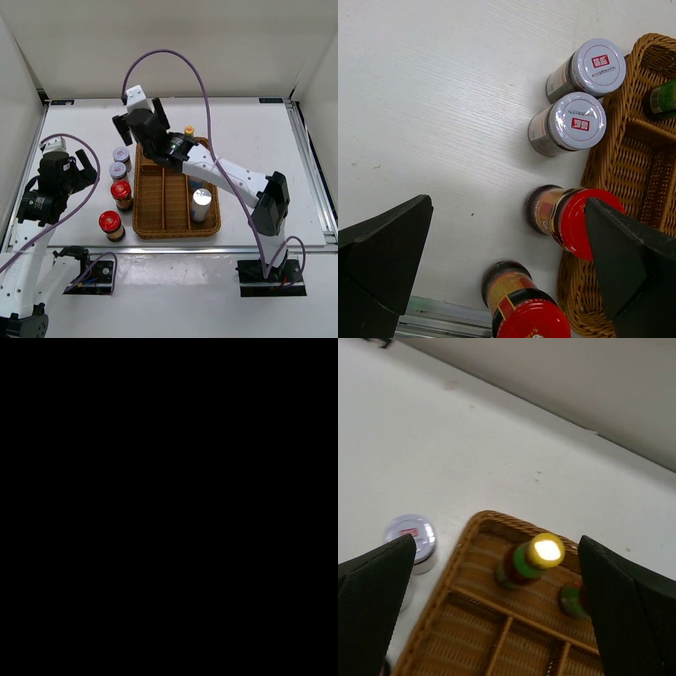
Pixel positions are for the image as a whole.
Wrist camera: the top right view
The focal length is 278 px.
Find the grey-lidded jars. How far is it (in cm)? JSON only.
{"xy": [576, 121], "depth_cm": 28.9}
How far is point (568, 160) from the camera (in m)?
0.388
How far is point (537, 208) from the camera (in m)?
0.320
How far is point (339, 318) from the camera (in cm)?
7.7
